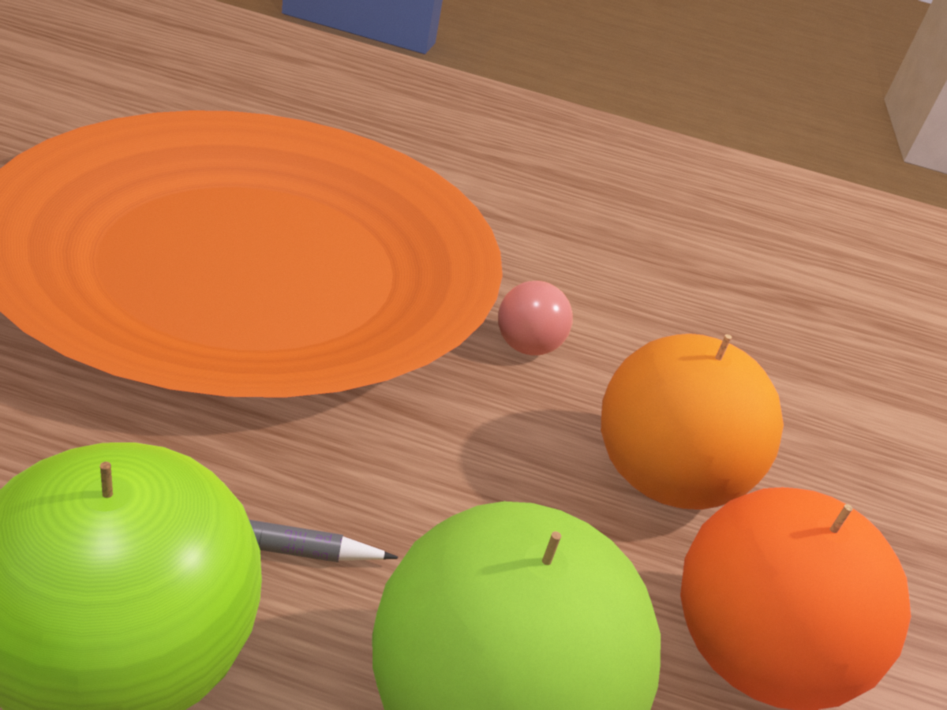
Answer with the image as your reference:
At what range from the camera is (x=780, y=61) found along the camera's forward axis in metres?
3.067

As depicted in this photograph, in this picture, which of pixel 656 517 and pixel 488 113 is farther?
pixel 488 113

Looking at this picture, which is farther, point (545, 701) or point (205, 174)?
point (205, 174)

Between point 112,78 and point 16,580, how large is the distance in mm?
422

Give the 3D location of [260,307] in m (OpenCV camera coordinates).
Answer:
(-0.093, -0.021, 0.405)

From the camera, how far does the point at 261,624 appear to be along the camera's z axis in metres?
0.289

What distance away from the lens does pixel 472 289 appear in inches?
16.60

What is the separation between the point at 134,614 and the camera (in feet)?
0.707

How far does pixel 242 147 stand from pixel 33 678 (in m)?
0.336

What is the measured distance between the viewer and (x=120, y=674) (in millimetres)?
215

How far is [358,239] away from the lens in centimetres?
46.3

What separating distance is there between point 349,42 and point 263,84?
10.7 centimetres

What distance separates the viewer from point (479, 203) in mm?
524

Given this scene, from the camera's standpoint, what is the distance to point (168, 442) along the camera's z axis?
1.114 ft

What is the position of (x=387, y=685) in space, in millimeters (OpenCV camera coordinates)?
(-22, 84, 237)

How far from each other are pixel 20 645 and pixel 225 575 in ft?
0.156

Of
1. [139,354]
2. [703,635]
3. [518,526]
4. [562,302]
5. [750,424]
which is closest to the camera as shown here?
[518,526]
